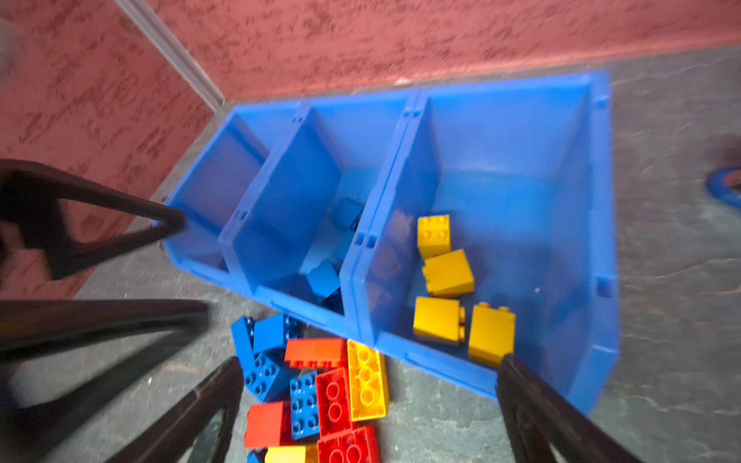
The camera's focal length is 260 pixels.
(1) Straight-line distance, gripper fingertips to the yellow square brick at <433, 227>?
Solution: 19.3cm
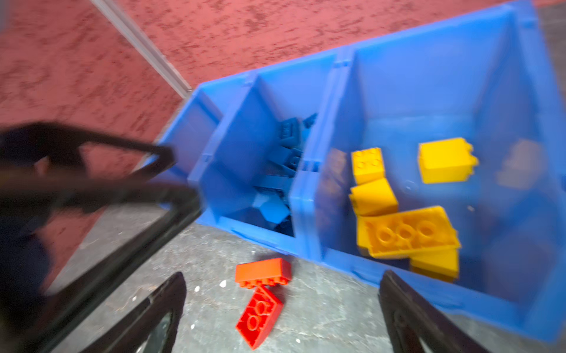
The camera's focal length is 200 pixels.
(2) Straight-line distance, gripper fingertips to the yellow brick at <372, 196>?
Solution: 16.2cm
